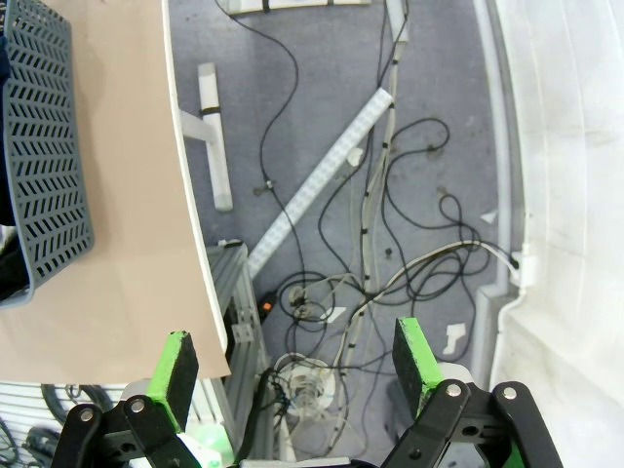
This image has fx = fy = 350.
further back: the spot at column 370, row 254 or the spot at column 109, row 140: The spot at column 370, row 254.
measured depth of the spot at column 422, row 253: 129.5 centimeters.
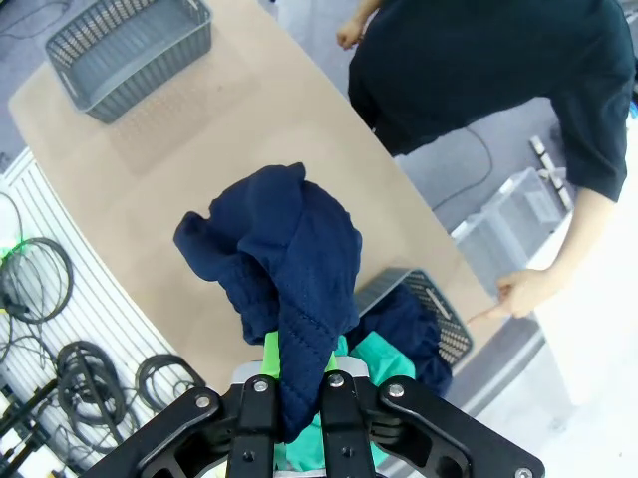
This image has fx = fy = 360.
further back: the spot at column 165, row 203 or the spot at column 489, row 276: The spot at column 489, row 276.
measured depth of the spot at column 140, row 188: 65.2 centimeters.
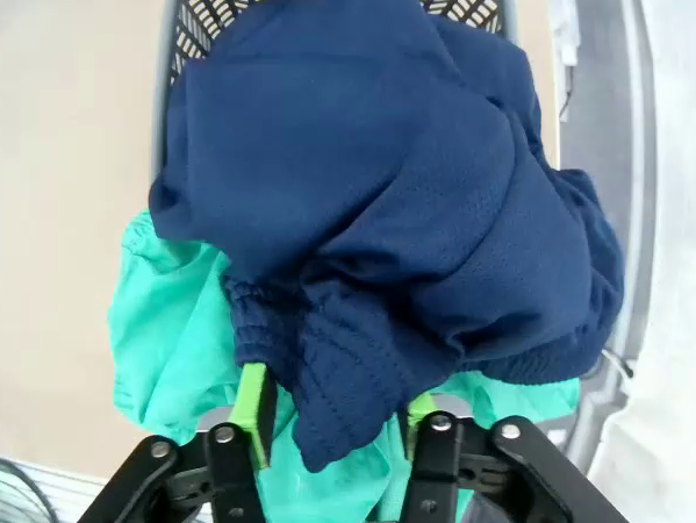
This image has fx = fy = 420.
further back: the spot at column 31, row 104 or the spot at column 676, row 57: The spot at column 676, row 57.
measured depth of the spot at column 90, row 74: 32.7 centimeters.
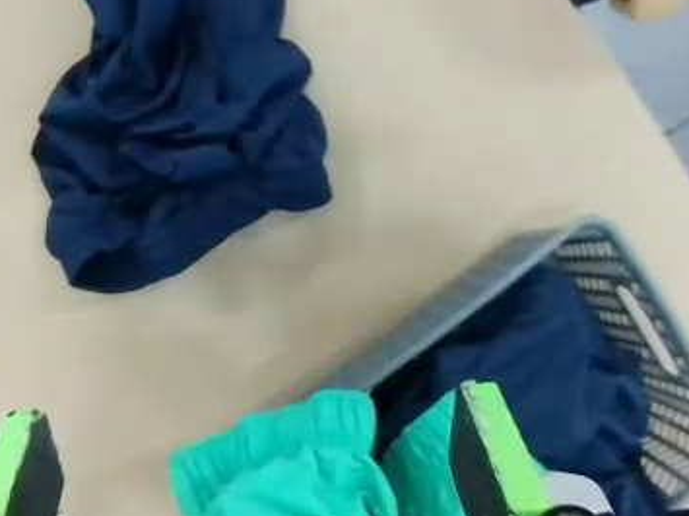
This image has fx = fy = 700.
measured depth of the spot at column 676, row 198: 56.1 centimeters.
